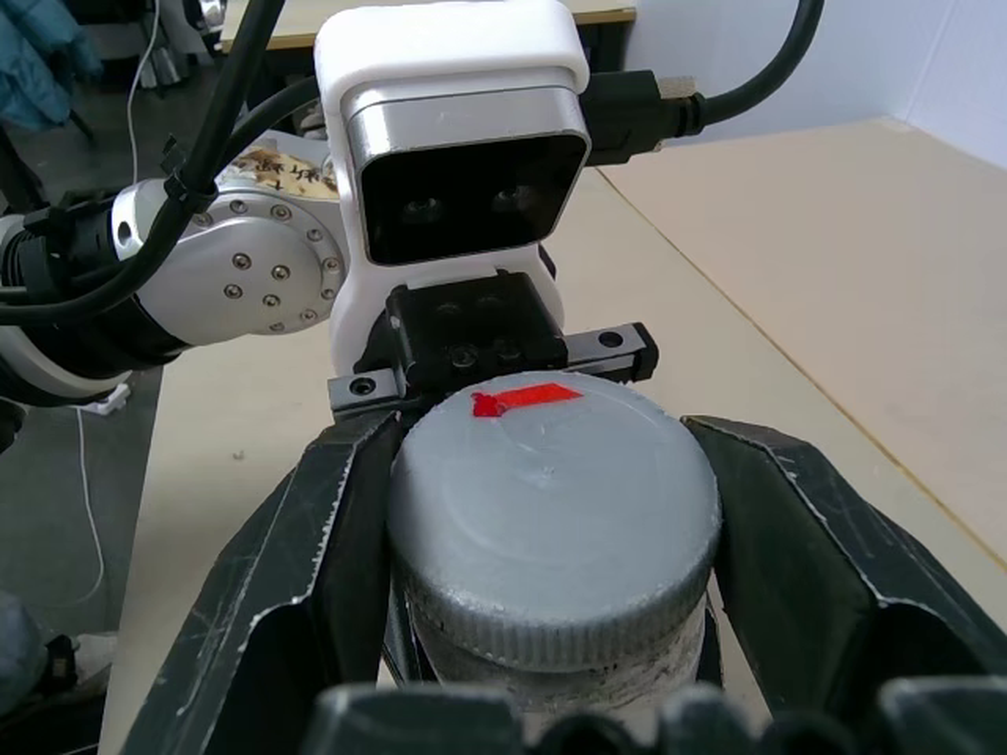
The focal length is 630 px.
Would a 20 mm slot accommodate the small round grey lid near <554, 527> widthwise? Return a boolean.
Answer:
false
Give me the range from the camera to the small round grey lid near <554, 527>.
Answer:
Maybe 8.0 cm.
